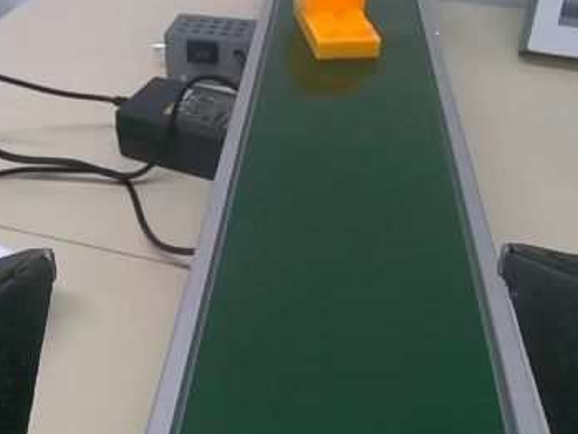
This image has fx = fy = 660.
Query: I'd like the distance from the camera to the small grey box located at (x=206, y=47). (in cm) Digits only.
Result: 43.8
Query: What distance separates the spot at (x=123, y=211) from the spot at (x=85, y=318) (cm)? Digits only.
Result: 7.8
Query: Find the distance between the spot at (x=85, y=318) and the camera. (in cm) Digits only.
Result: 28.4
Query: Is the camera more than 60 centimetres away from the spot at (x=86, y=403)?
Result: No.
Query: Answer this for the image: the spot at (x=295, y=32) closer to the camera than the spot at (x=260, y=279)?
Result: No.
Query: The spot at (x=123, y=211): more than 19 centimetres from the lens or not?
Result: Yes.
